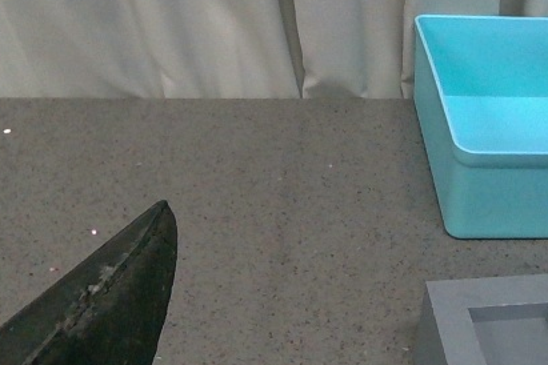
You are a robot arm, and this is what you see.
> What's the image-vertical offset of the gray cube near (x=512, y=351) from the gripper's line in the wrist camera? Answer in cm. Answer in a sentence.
From the hand camera's perspective, the gray cube near (x=512, y=351) is offset from the gripper centerline by 19.3 centimetres down.
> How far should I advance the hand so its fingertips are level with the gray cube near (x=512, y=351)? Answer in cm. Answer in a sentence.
Depth-wise, along the approach, the gray cube near (x=512, y=351) lies in front of the fingers by 11.0 centimetres.
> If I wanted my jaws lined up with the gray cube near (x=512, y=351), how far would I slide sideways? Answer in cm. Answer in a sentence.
The left/right displacement of the gray cube near (x=512, y=351) relative to the tool tip is 8.5 centimetres right.
